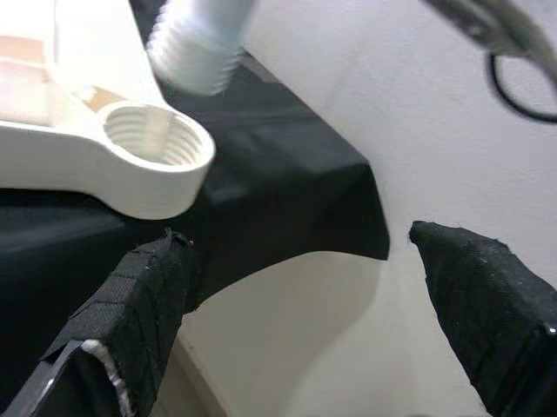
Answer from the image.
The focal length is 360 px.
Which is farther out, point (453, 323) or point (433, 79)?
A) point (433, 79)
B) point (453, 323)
A
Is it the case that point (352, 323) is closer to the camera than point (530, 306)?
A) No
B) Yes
A
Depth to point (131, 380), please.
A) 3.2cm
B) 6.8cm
B
